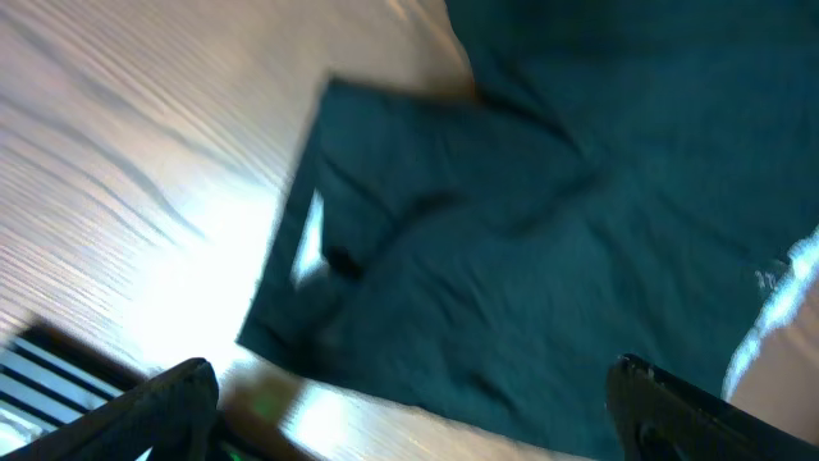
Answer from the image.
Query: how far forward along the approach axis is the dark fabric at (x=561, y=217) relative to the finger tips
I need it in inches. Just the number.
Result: 10.9
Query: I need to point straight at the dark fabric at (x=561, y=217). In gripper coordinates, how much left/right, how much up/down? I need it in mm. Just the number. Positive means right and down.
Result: 135, 83
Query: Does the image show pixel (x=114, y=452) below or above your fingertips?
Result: below
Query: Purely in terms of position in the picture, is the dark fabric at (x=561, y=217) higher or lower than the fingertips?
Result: higher
